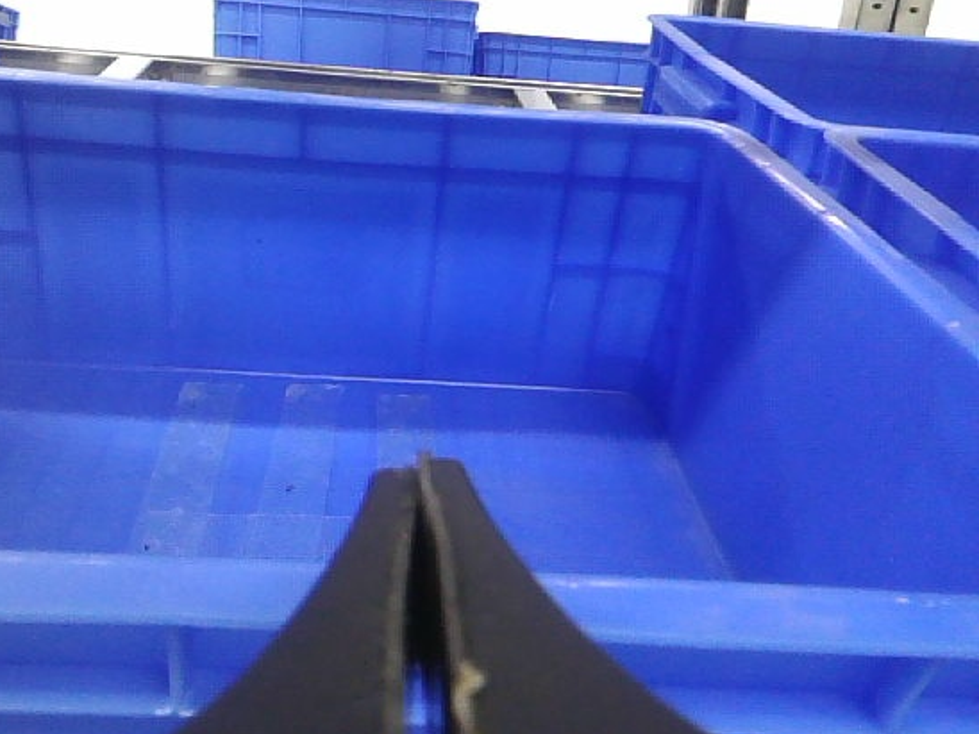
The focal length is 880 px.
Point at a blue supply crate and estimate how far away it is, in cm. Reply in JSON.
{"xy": [270, 24], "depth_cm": 143.3}
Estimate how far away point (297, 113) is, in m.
0.421
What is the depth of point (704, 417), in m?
0.424
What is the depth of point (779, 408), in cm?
35.4
